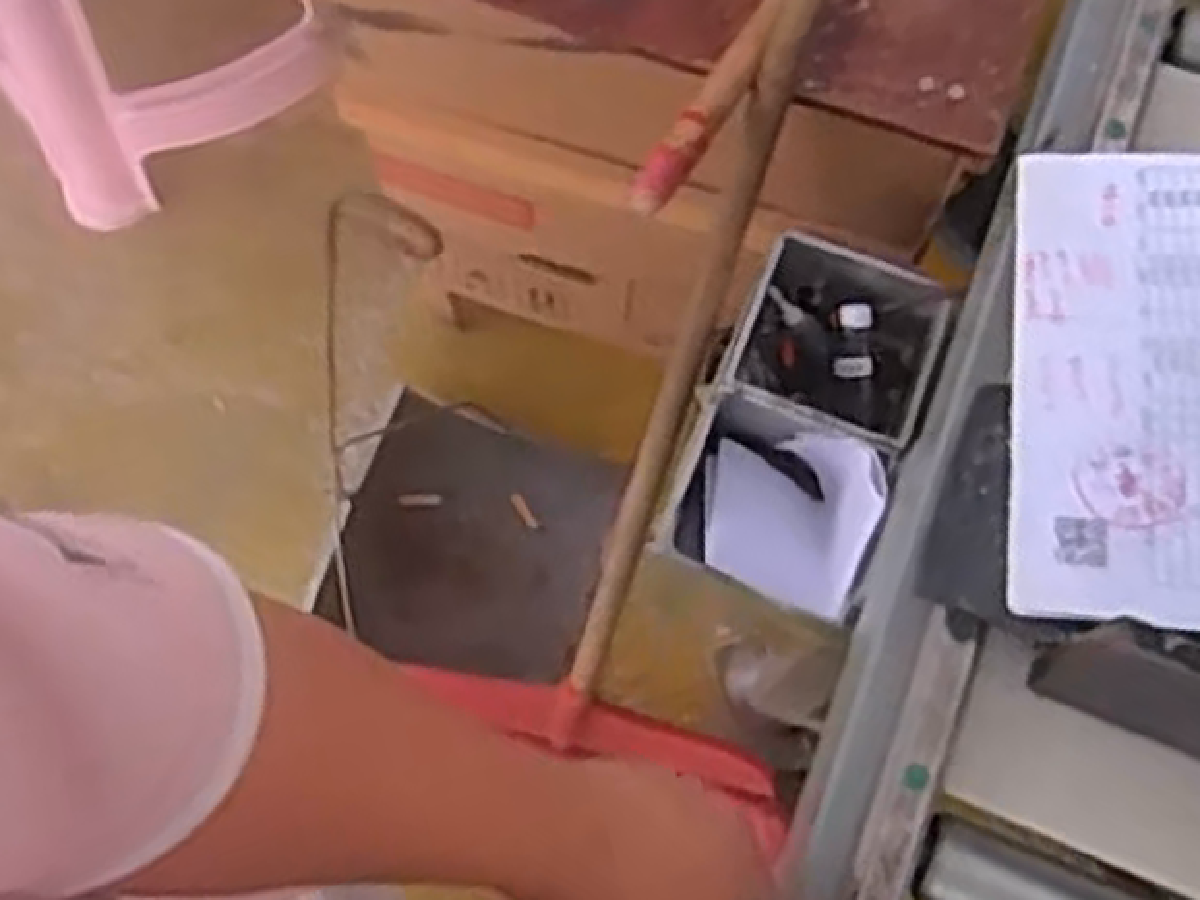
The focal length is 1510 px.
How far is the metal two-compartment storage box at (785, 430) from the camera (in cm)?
84.9
